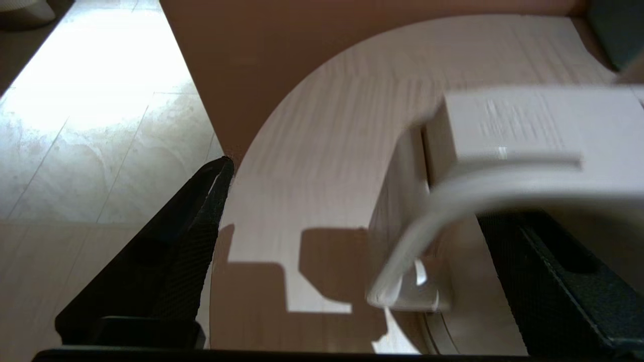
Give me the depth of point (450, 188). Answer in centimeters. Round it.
8
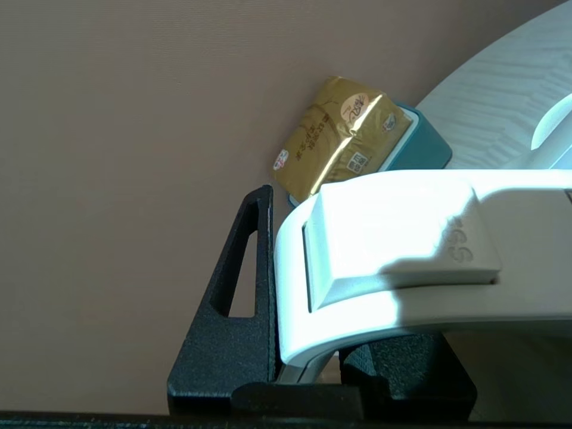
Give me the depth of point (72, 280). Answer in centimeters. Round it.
42
